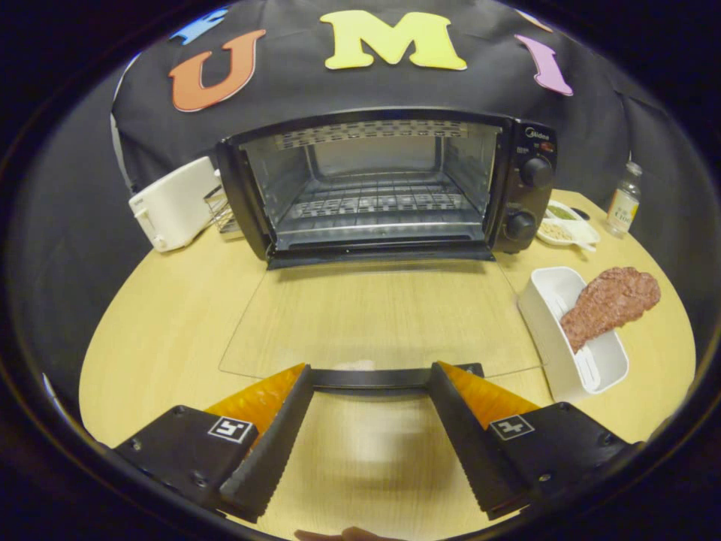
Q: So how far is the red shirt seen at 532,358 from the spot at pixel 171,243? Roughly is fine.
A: I don't see any red shirt in this image.
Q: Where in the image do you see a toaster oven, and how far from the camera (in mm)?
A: 388,184, 398 millimetres
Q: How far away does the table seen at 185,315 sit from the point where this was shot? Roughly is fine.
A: Approximately 256 millimetres.
